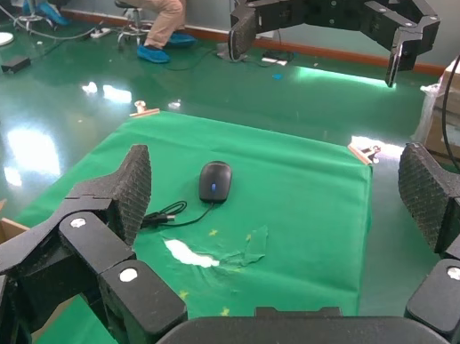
Q: For my lab report, what is the width of the mouse @ (215, 181)?
A: 5.9 centimeters
Q: Camera-to-mouse @ (215, 181) range?
A: 73.3 centimeters
